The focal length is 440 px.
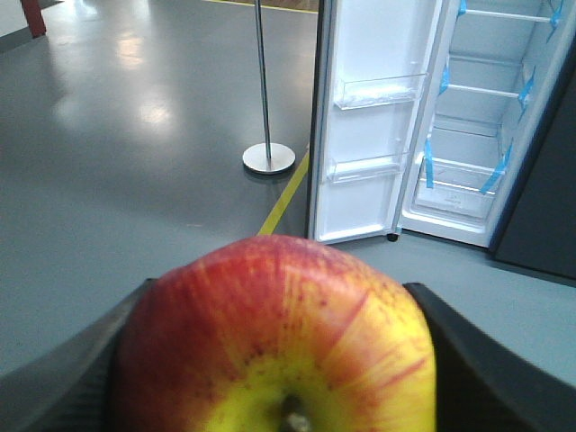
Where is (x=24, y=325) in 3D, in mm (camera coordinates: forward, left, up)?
(1501, 875, -414)

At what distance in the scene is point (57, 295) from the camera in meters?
1.604

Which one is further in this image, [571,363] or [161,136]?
[161,136]

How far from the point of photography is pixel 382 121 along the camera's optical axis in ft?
4.732

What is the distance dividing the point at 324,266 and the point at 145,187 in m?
2.153

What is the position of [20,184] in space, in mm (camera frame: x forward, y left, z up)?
(2139, 1269, 86)

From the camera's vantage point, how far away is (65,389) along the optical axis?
2.83 inches

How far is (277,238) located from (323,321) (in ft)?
0.076

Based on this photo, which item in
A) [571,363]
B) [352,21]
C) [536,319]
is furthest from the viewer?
[536,319]

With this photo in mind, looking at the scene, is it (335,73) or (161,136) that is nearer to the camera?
(335,73)

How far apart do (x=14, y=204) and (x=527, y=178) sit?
2.093 meters

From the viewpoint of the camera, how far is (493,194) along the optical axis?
169.1 centimetres

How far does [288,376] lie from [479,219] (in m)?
1.868

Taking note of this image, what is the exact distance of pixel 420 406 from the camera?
8.4 centimetres

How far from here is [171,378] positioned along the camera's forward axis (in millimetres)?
85

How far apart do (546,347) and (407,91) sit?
948mm

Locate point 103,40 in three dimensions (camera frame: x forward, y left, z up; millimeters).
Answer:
(3734, 1527, 1346)

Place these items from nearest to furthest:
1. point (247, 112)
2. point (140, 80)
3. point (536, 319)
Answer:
point (536, 319)
point (247, 112)
point (140, 80)

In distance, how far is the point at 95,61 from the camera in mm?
3378

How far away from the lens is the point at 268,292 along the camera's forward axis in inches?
3.38

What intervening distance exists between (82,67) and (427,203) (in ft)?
8.906

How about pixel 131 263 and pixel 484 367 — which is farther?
pixel 131 263

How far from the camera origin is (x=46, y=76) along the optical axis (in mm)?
3125
